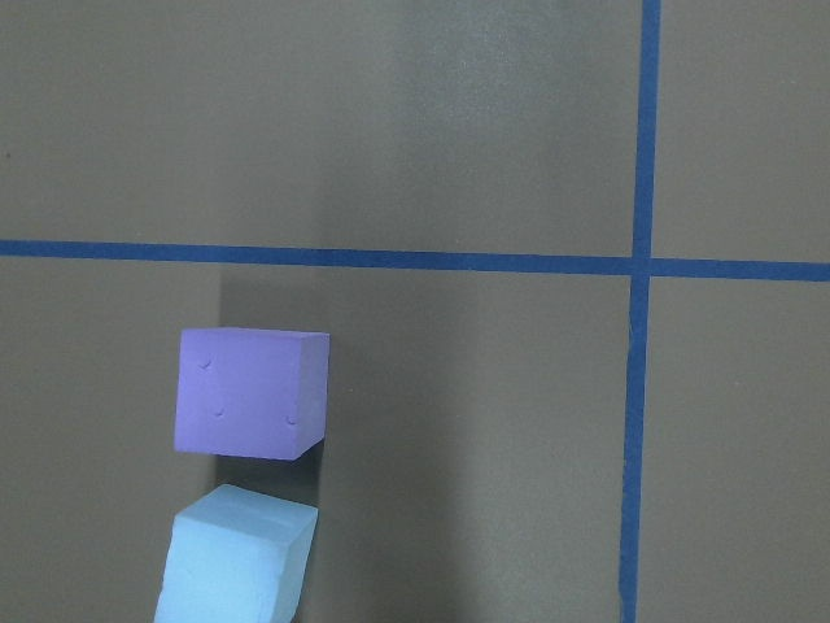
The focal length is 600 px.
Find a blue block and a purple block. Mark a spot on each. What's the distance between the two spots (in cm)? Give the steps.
Blue block: pixel (236, 560), depth ≈ 29.1 cm
Purple block: pixel (249, 393), depth ≈ 29.0 cm
Gap in the image plane ≈ 8.1 cm
Depth gap = 29.1 - 29.0 = 0.1 cm
Straight-line distance = √(gap in the image plane² + depth gap²) = √(8.1² + 0.1²) = 8.1 cm
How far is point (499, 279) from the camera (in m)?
0.34
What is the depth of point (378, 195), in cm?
34.6
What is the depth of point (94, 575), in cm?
35.9
